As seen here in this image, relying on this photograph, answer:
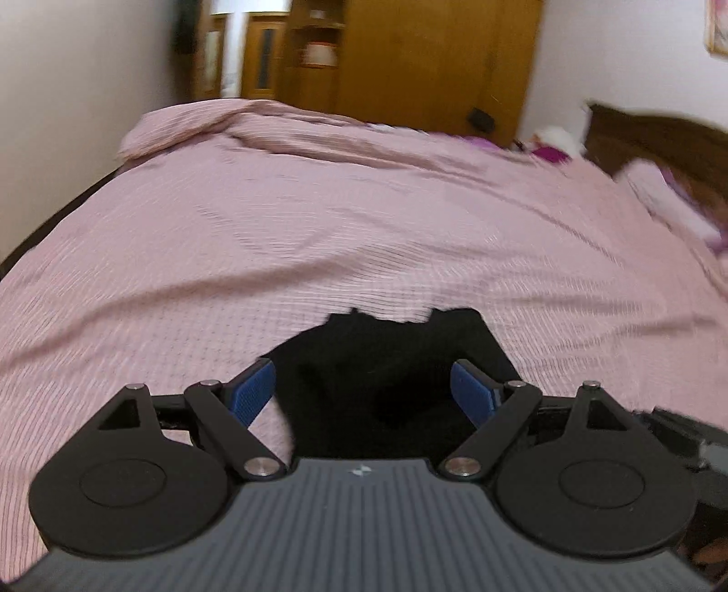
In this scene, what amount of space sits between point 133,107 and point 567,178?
2556 mm

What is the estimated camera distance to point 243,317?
33.0cm

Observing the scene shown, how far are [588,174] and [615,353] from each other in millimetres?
1143

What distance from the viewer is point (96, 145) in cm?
140.9

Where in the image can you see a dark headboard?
[659,146]

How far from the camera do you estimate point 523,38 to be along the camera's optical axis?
2.03 meters

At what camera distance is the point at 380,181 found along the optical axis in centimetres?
71.5

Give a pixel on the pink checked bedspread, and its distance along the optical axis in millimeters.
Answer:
(319, 237), 458 millimeters

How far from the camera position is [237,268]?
368mm

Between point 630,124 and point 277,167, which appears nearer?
point 277,167

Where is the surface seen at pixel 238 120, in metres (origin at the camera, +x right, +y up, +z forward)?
(-0.352, 0.473, 0.842)

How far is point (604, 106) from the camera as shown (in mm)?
1443

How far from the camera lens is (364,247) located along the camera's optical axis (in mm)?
449

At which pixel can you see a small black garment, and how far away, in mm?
(386, 360), 298 mm

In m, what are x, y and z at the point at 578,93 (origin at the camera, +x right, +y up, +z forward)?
(1.504, 1.342, 1.717)

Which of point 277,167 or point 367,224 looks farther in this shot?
point 277,167

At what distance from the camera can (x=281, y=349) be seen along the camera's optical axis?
0.983 ft

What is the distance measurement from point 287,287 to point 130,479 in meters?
0.34

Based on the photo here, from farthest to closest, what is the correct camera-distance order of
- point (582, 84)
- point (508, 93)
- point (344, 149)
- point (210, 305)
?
point (508, 93) > point (582, 84) > point (344, 149) > point (210, 305)

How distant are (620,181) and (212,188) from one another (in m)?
1.49
